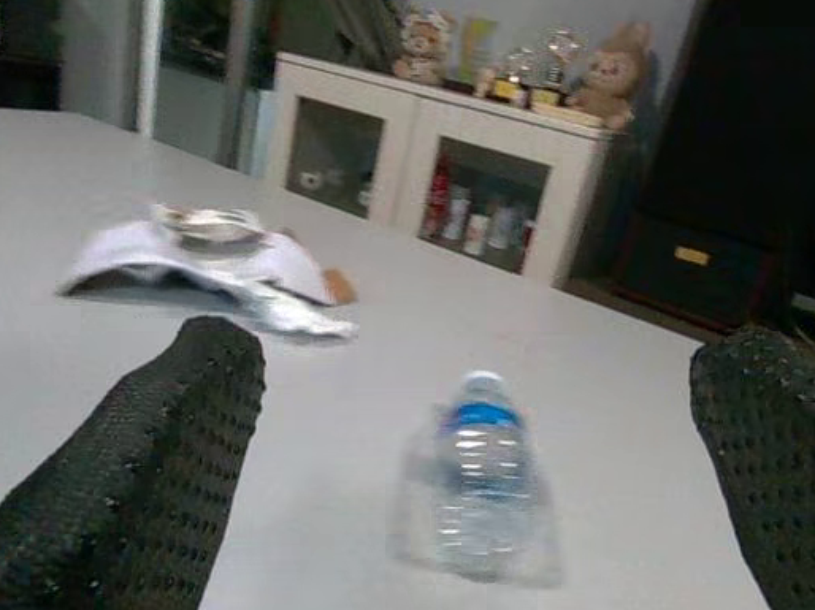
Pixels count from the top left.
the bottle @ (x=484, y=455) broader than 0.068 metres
No
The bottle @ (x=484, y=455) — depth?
0.340 metres or so.
